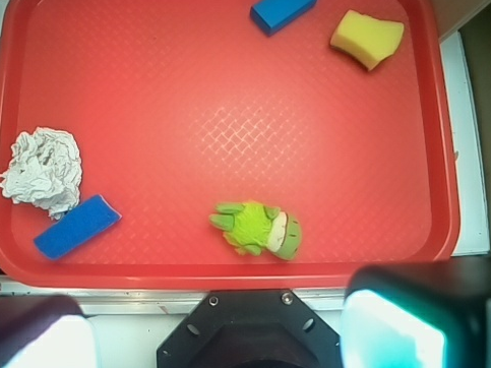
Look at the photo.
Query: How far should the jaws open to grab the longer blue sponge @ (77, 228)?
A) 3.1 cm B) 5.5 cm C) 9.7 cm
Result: A)
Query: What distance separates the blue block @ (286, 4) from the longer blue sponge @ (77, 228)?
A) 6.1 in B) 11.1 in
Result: B)
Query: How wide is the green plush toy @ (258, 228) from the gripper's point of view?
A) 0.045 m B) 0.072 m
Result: A)
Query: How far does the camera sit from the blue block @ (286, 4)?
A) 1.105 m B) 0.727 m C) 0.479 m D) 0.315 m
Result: D)
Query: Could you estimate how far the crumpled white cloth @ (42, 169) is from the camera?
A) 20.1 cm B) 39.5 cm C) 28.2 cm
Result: C)
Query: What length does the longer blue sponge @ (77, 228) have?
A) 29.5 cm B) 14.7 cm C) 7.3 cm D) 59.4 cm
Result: C)
